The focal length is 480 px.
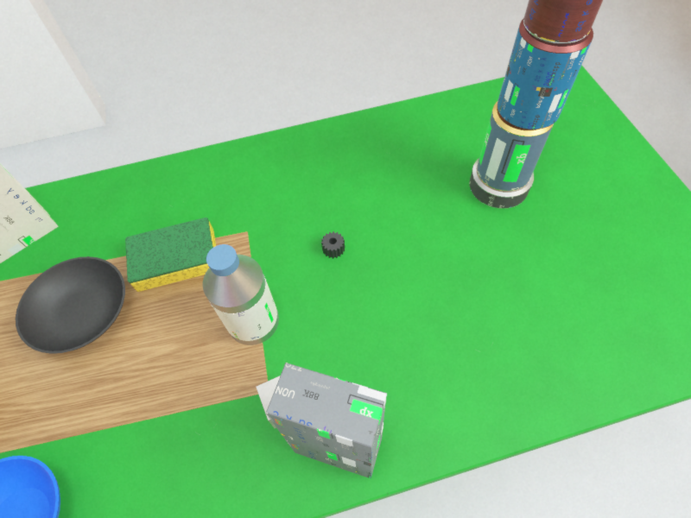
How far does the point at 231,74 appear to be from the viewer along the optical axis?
203.2 centimetres

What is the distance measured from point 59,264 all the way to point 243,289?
304mm

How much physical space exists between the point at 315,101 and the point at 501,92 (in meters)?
1.453

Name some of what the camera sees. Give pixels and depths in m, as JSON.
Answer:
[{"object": "can", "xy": [539, 79], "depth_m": 0.510}, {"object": "sponge", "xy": [168, 254], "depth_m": 0.639}, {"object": "bottle", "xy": [240, 295], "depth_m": 0.504}]

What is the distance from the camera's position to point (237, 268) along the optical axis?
495 millimetres

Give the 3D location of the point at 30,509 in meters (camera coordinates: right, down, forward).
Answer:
(-0.332, 0.265, 0.510)

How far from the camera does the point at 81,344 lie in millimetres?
593

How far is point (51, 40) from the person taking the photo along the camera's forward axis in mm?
1581

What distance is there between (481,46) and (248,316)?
1.936m

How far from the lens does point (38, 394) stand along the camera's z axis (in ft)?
1.896

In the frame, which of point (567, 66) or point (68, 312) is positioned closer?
point (567, 66)

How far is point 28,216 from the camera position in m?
0.666

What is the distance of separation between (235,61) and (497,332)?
6.149 ft

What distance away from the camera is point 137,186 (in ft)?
2.440

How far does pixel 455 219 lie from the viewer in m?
0.686

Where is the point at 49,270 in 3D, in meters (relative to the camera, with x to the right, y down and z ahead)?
(-0.388, 0.015, 0.634)

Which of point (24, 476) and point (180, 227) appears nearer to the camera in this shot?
point (24, 476)

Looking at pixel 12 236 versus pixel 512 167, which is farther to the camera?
pixel 12 236
